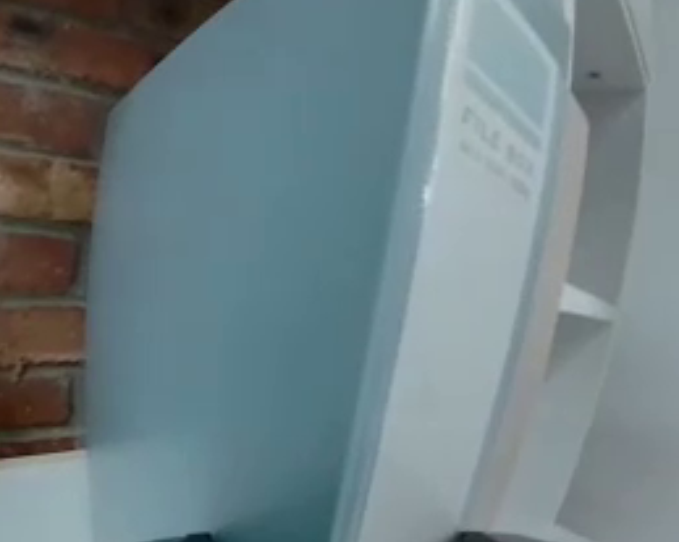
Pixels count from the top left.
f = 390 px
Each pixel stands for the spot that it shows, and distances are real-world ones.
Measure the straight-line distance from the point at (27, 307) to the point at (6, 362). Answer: 0.049 m
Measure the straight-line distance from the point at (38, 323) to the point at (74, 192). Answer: 0.111 m
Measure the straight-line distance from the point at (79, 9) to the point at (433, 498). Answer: 0.409 m
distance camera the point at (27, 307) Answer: 0.273 m
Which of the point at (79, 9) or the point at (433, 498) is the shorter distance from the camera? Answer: The point at (433, 498)
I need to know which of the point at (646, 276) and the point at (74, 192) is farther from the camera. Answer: The point at (646, 276)
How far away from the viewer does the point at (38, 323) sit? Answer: 0.279 m
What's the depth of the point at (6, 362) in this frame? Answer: 0.262 m
